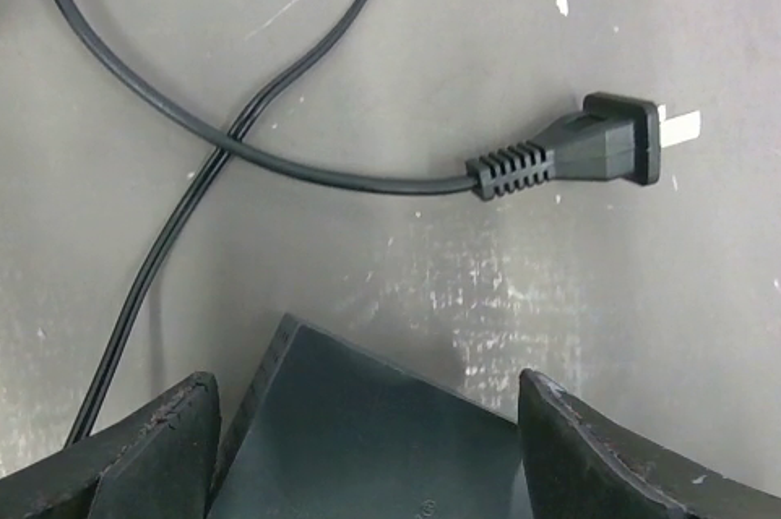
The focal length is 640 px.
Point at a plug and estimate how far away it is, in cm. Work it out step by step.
Pixel: (609, 141)
Opposite edges: (494, 151), (698, 132)
Apparent size = √((698 − 494)² + (151 − 132)²) = 205 px
Real size ≈ 5.0 cm
Distance = focal length × real size / apparent size = 640 × 5.0 / 205 = 15.6 cm
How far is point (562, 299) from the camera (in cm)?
17.5
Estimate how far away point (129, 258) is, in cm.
14.8
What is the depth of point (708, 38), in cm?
17.9
